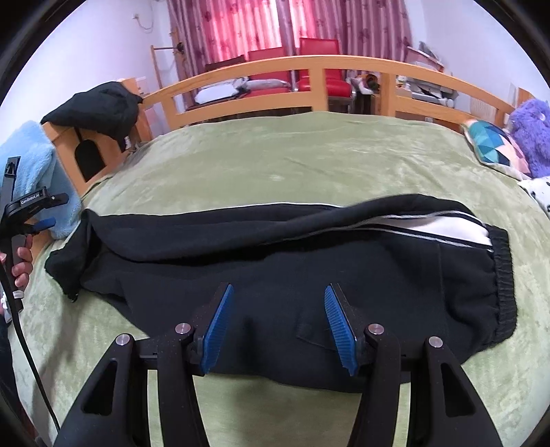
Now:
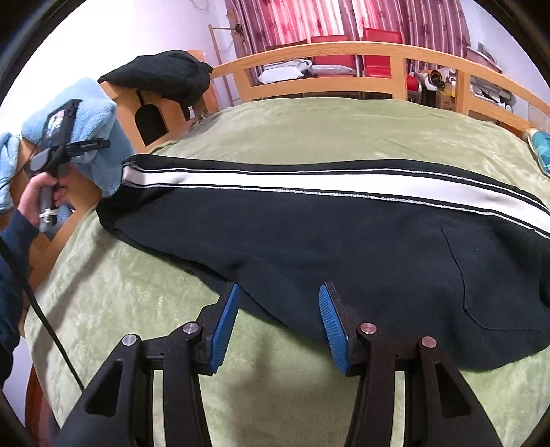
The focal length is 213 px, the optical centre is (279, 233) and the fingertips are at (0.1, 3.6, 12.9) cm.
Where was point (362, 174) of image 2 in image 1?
[235, 208]
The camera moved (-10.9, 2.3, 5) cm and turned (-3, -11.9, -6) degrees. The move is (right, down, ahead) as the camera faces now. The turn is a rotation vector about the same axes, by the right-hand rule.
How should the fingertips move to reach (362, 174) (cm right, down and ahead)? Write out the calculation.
In image 1: (235, 208)
Lens distortion: too large to triangulate
Estimated depth ~ 27.0 cm
Right of the camera ~ 11.4 cm
Down from the camera ~ -8.2 cm
Offset = (right, down, depth) - fingertips = (11.4, -8.2, 27.0) - (0.1, 3.6, 12.9) = (11.3, -11.8, 14.1) cm
Is that point where the fingertips would close? no
